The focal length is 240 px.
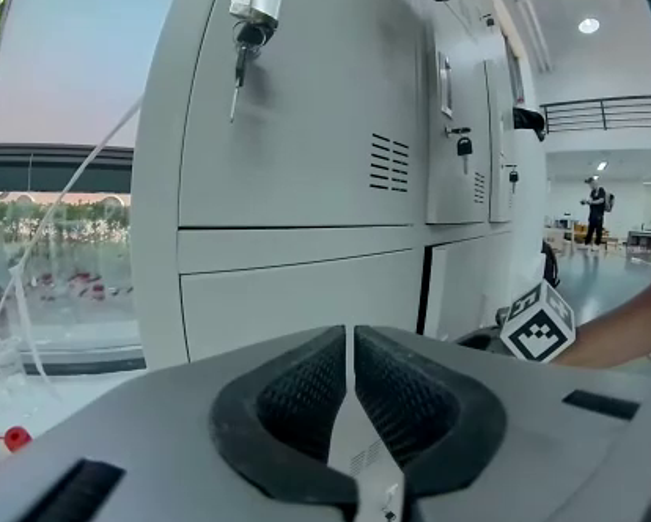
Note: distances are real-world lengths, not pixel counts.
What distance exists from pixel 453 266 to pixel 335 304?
26.7 cm

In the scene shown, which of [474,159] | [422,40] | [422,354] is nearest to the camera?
[422,354]

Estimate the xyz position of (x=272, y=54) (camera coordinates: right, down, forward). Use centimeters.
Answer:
(-4.6, -16.0, 14.3)

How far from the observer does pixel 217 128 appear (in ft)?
0.465

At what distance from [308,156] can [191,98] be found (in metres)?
0.102

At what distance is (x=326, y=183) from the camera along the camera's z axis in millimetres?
205

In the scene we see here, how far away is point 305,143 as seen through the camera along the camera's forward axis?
7.20 inches

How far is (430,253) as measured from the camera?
1.125 feet

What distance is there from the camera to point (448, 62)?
273mm

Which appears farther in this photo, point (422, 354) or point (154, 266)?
point (154, 266)

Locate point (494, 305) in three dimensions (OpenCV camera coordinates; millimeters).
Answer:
(498, 153, 620)

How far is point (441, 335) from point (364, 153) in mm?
370

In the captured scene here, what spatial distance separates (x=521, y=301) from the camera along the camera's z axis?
0.250 m

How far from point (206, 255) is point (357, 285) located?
15.8cm

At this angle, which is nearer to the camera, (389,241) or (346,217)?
(346,217)

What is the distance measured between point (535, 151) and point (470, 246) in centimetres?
67.8

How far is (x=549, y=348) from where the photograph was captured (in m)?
0.196

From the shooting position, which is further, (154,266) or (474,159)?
(474,159)

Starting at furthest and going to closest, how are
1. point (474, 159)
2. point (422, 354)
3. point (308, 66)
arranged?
1. point (474, 159)
2. point (308, 66)
3. point (422, 354)

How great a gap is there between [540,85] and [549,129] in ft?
4.301

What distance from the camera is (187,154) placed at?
0.137 m

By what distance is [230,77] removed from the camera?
134 millimetres

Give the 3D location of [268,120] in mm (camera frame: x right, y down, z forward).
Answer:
(-46, -106, 160)
